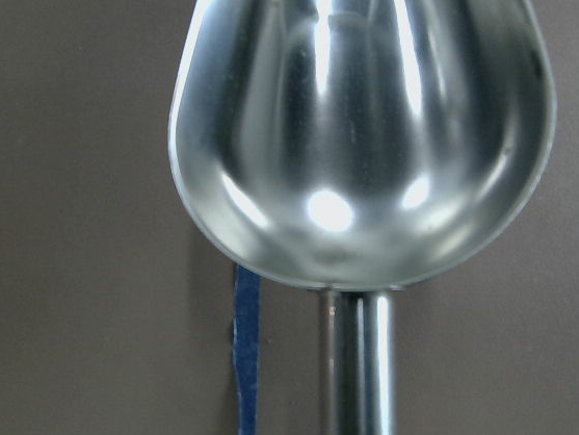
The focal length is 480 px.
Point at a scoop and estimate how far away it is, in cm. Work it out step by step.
Pixel: (359, 121)
Opposite edges: (196, 224), (507, 224)
Span in the image = 507 - 196 = 311 px
Real span ≈ 8.7 cm
Depth = focal length × real span / span in the image = 480 × 8.7 / 311 = 13.4 cm
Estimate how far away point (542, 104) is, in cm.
14.9
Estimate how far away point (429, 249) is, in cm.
13.0
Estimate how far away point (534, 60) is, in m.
0.156
